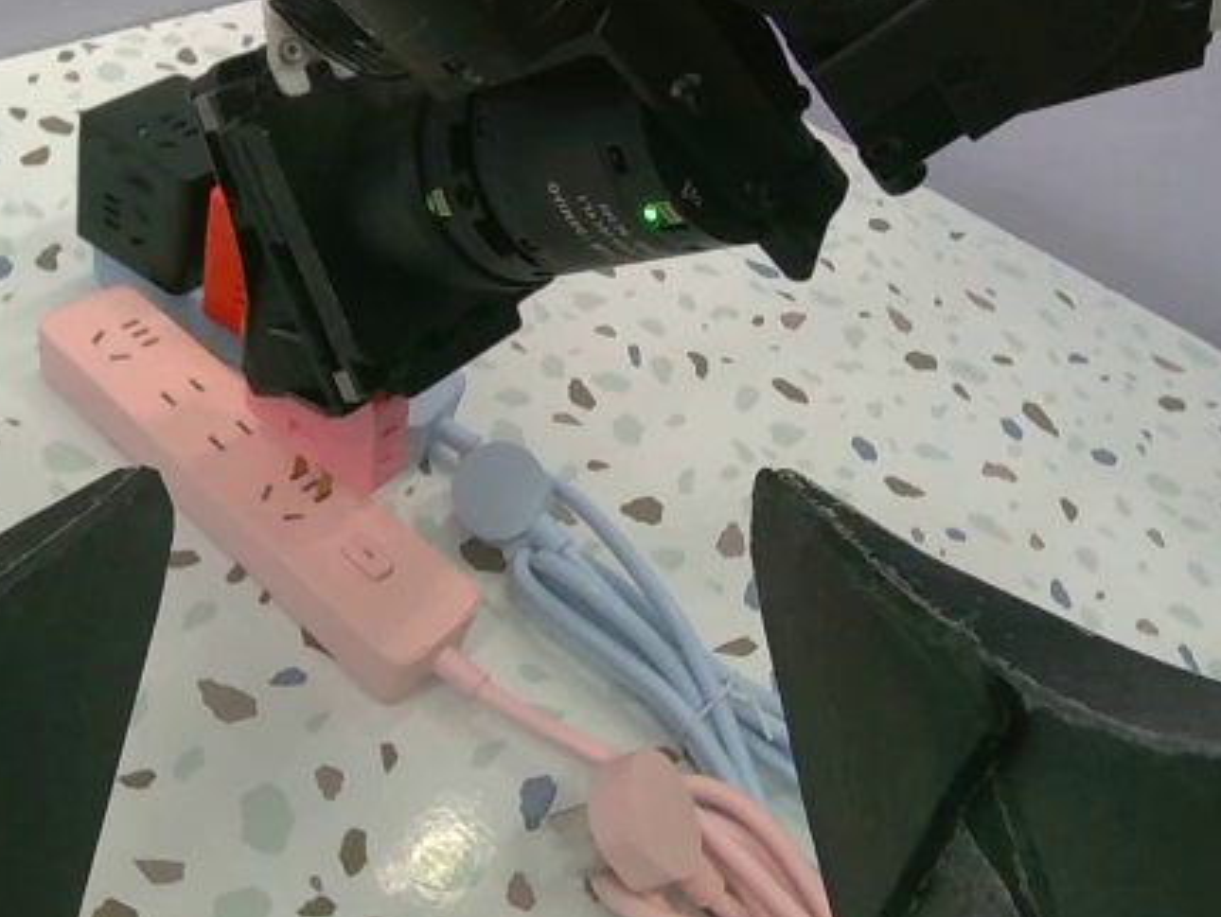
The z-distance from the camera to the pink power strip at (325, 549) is 372 mm.
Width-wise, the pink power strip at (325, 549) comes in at 40 mm.
